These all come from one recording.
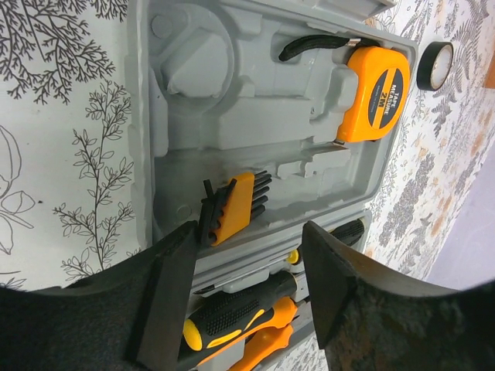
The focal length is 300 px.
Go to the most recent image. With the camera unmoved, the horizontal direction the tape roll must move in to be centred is left.
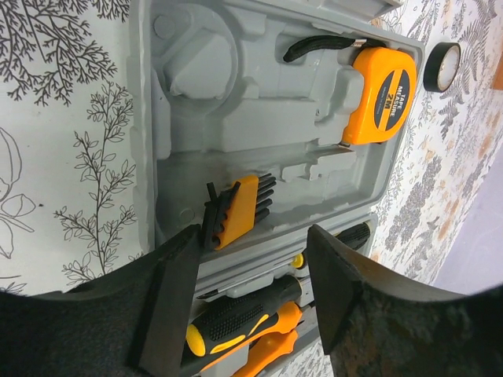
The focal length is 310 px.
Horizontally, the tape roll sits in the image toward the right.
